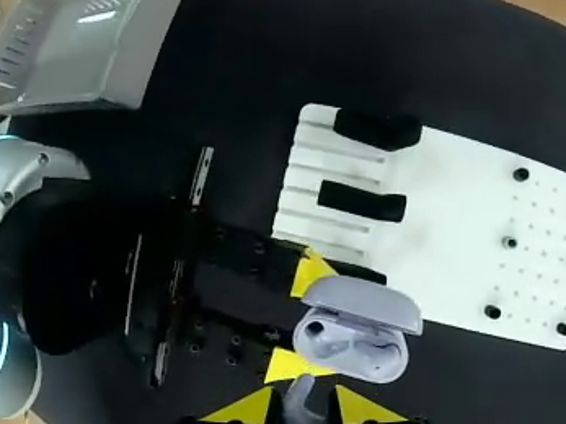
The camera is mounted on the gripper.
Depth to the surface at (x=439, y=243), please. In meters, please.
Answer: 0.259m
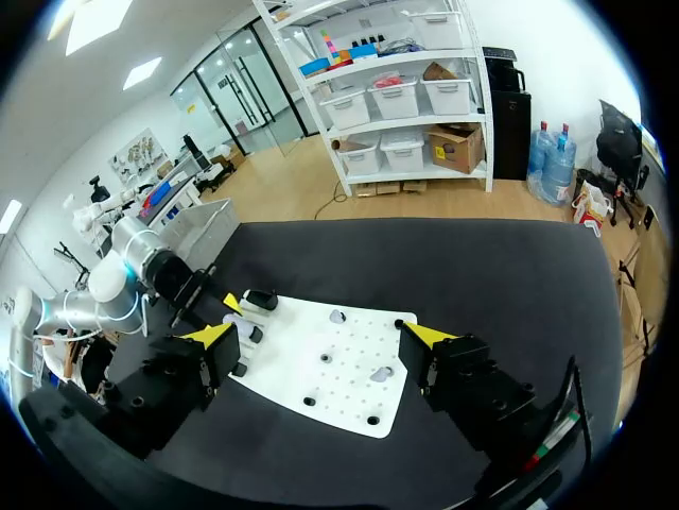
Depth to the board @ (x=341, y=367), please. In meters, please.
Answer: 0.247m
